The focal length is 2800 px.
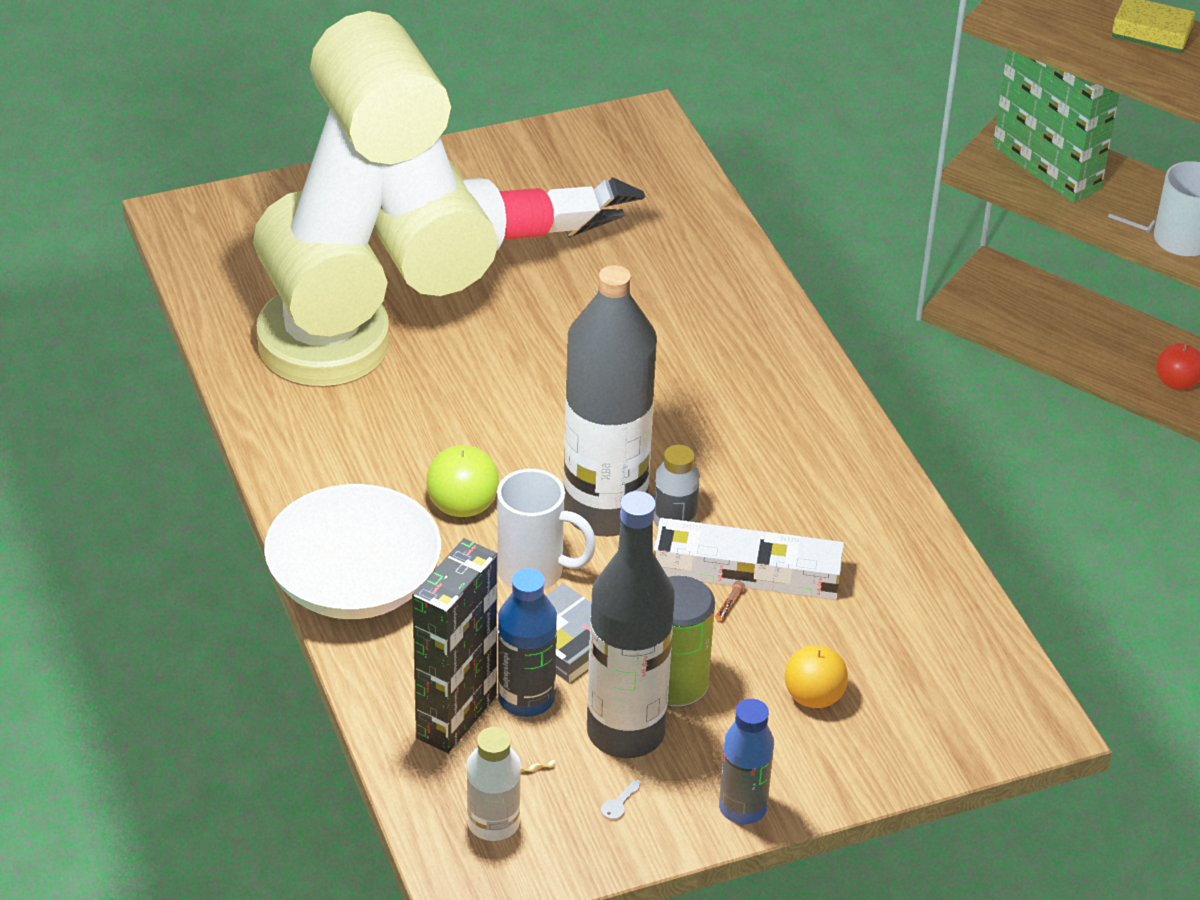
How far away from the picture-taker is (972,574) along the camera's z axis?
2849 mm

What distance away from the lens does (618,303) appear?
269.7 cm

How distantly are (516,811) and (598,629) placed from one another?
18.4cm

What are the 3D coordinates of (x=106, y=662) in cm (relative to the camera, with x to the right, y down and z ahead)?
(-65.2, 28.1, 370.3)

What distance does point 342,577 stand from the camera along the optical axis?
2814 millimetres

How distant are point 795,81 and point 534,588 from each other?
2.271 meters

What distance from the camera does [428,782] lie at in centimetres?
262.8

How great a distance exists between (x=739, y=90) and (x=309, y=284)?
187.8cm

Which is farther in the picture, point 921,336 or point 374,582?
point 921,336

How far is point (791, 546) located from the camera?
281.8 cm

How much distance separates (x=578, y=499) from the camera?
2.851 metres

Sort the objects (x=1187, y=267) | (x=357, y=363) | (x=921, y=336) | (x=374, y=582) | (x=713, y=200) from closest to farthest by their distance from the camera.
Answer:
(x=374, y=582)
(x=357, y=363)
(x=713, y=200)
(x=1187, y=267)
(x=921, y=336)

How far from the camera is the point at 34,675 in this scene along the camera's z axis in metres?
3.682

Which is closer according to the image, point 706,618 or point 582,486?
point 706,618

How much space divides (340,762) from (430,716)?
0.984 meters

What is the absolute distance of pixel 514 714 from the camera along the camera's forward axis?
269.3 centimetres

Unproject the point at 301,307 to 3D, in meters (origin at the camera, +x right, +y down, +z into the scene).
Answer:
(-0.314, -0.150, 2.948)

